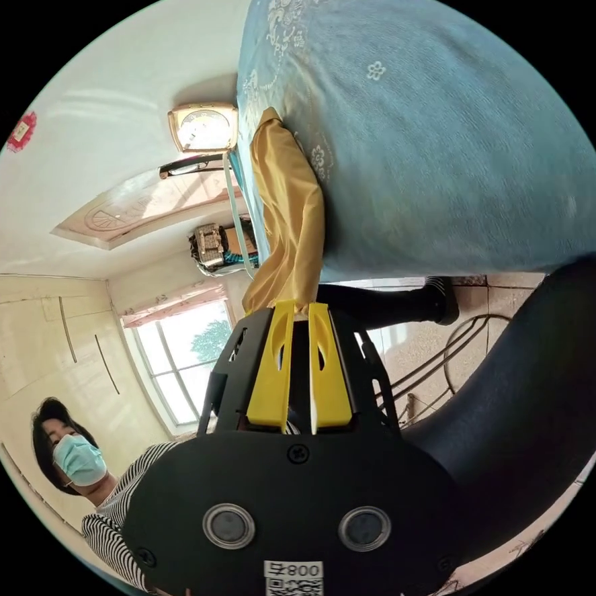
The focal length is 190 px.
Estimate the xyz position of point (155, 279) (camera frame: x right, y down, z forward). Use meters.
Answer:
(-2.299, -0.331, 2.526)

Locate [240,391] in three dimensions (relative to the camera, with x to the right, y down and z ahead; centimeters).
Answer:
(-2.2, 3.6, 6.5)

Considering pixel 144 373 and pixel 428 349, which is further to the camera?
pixel 144 373

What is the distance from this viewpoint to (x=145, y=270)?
2469mm

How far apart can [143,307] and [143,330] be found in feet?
1.693

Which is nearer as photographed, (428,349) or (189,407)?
(428,349)

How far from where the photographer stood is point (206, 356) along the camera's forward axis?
297.3 cm

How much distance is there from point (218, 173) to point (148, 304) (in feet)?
7.802

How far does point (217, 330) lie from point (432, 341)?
10.029 feet

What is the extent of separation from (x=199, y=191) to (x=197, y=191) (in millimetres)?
22

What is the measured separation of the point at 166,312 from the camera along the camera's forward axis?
2555mm

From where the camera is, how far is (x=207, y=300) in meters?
2.741

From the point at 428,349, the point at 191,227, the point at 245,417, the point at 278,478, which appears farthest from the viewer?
the point at 191,227

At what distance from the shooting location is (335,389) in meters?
0.067

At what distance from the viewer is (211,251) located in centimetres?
209.4

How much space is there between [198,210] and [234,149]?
1198 mm

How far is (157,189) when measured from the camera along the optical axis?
1.181 meters

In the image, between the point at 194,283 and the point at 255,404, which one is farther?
the point at 194,283

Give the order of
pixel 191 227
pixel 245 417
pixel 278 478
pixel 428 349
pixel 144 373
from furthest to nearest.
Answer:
pixel 144 373
pixel 191 227
pixel 428 349
pixel 245 417
pixel 278 478

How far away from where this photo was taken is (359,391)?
66 millimetres

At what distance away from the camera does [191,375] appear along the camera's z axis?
2.900m

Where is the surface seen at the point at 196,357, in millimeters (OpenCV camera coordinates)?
(-1791, 1031, 2922)

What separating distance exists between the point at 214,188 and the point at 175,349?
2.660 m
